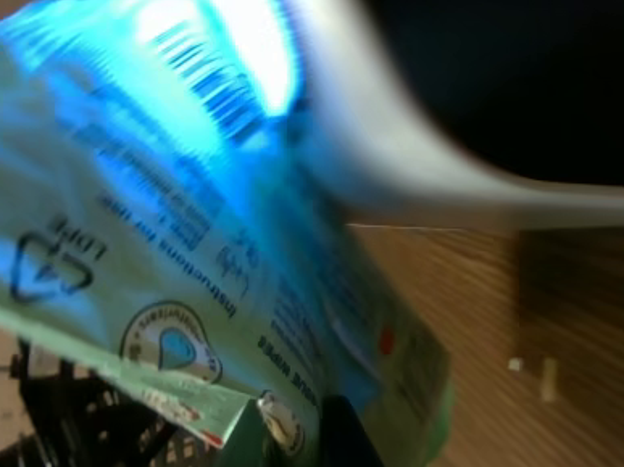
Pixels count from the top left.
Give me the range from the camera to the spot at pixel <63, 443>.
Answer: About 0.361 m.
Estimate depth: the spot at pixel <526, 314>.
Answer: About 0.143 m.
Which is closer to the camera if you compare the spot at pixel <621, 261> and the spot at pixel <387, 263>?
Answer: The spot at pixel <621, 261>.
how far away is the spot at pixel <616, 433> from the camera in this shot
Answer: About 0.115 m.
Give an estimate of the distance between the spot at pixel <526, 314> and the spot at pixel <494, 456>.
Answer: About 0.056 m.
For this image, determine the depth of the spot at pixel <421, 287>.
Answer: About 0.209 m.
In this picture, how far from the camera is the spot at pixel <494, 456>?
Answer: About 0.169 m.
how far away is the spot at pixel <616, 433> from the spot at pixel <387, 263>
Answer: About 0.134 m.
